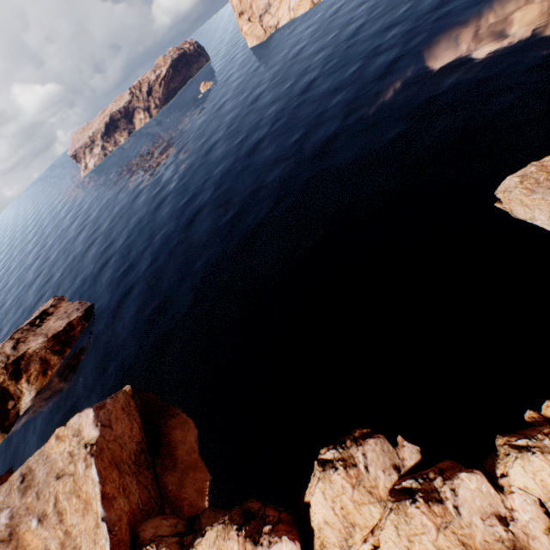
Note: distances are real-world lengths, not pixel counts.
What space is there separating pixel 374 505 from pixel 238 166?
5762 centimetres

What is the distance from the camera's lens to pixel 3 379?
4694cm

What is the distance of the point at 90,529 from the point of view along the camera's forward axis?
21.2 meters

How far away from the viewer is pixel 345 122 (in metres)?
46.5

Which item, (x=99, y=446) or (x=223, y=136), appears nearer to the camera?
(x=99, y=446)

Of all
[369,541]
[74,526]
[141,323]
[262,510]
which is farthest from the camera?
[141,323]

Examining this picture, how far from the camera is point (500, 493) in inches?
580

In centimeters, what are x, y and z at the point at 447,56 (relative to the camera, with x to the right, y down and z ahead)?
(2630, -3338, 4197)

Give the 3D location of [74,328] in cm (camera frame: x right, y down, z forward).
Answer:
(-3842, 1028, 5266)

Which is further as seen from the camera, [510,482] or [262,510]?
[262,510]

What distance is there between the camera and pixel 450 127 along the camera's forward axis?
110ft

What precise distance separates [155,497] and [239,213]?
1521 inches

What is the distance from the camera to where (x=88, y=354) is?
47531mm

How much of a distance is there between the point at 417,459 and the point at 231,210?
4322 cm

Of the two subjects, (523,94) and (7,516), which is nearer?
(7,516)

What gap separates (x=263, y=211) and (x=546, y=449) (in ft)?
128

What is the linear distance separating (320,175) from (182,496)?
138ft

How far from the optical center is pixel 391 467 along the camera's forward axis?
18.5 metres

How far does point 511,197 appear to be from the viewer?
943 inches

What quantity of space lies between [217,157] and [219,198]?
61.2 ft

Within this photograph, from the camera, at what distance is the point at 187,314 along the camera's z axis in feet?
129

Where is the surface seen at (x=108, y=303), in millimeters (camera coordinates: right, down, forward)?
(-32691, 5660, 54062)

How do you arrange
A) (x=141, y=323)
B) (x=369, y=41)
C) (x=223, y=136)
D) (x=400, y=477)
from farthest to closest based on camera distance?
1. (x=223, y=136)
2. (x=369, y=41)
3. (x=141, y=323)
4. (x=400, y=477)
